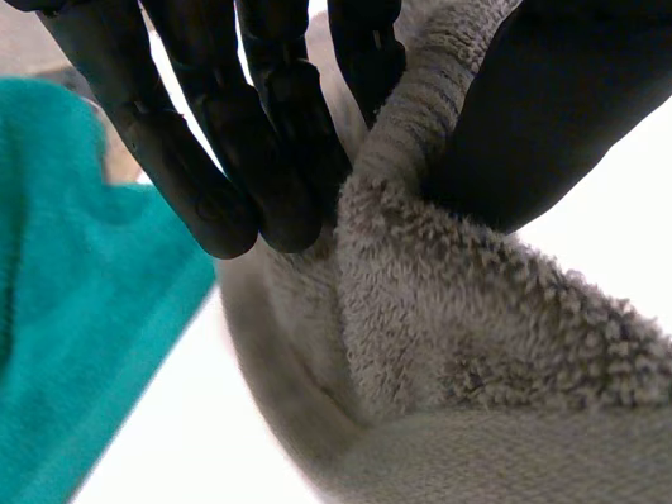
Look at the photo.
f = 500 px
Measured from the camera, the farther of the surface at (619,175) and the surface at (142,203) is the surface at (142,203).
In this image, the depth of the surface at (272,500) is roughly 0.155 m.
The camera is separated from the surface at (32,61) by 0.479 m.
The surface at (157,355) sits 0.203 m from the camera.
